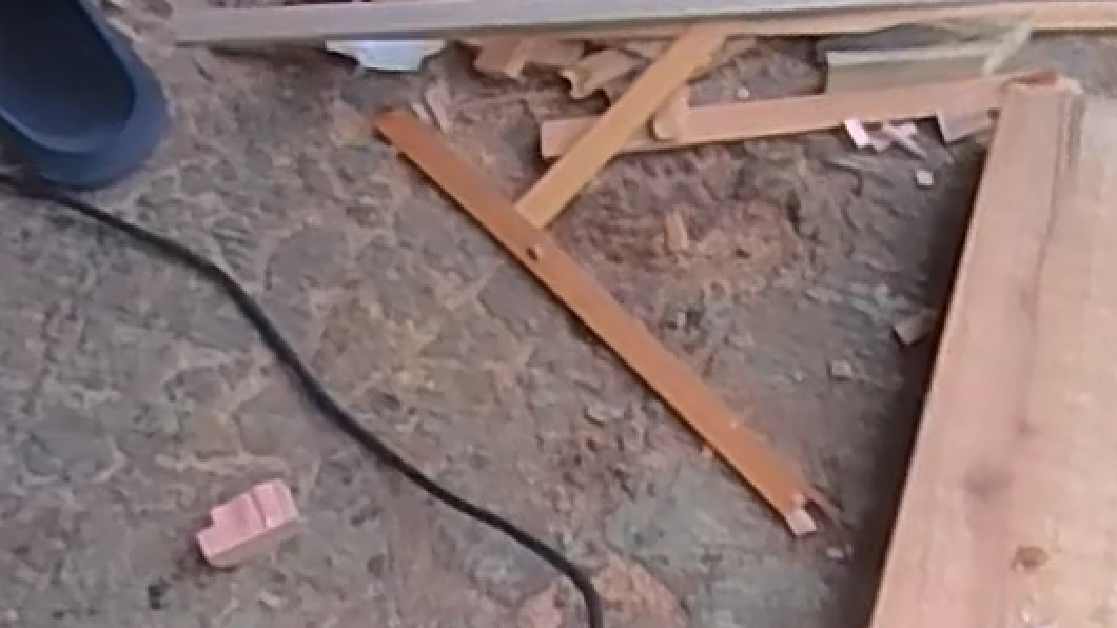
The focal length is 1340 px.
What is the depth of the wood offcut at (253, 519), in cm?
73.7
